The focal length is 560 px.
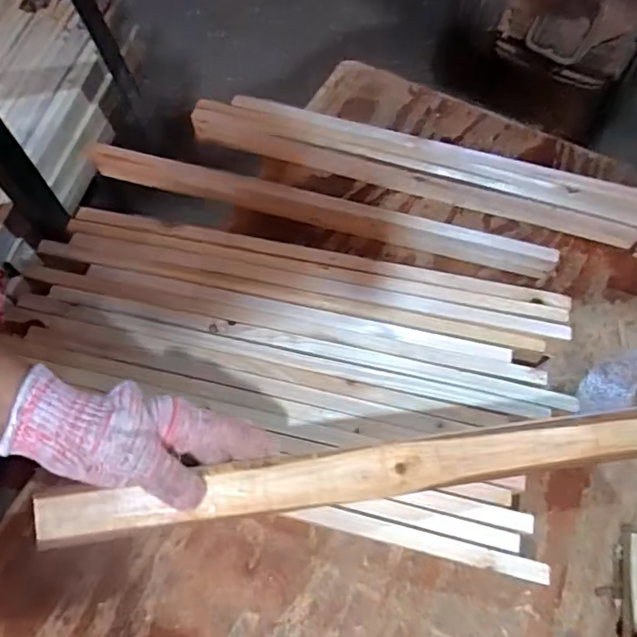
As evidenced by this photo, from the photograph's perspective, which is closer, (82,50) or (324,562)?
(324,562)

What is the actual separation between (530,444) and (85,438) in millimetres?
315

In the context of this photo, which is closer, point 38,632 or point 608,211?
point 38,632

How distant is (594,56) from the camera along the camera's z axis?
3.001ft

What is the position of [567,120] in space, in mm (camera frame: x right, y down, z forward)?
(451, -359, 1012)

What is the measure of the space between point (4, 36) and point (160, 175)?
55.8cm

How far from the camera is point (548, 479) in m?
0.498

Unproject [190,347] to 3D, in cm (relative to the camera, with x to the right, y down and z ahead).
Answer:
(-11.7, 2.7, 51.4)

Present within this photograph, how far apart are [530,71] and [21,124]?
0.832m

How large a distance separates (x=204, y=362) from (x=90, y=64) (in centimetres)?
61.3

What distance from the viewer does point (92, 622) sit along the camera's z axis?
0.455m

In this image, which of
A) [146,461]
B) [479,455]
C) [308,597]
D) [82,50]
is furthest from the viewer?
[82,50]

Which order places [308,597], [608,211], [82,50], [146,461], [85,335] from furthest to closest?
1. [82,50]
2. [608,211]
3. [85,335]
4. [308,597]
5. [146,461]

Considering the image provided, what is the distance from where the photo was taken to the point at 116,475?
0.349 meters

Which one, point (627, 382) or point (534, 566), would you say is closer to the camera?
point (534, 566)

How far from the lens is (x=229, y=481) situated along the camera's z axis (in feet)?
1.306

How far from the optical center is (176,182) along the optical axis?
609 millimetres

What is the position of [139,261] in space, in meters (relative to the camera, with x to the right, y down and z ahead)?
(-0.173, -0.055, 0.546)

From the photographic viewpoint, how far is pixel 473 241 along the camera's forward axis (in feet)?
1.868

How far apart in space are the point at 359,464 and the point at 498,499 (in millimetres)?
140

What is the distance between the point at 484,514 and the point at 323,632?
16.2 centimetres

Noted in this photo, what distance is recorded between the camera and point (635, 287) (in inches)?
22.92

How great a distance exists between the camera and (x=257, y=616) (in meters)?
0.456
